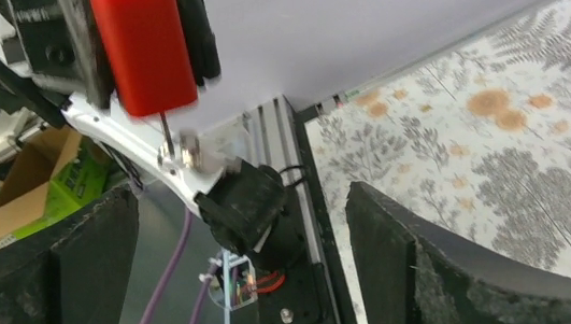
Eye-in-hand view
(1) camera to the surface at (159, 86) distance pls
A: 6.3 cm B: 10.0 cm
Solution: B
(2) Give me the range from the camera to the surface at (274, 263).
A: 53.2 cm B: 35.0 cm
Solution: A
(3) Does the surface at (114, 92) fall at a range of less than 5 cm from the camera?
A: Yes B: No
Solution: B
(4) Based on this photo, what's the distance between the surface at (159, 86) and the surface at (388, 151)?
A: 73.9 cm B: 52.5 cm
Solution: B
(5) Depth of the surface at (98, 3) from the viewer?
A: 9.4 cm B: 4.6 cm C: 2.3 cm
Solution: A
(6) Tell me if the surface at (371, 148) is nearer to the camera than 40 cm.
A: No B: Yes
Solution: A
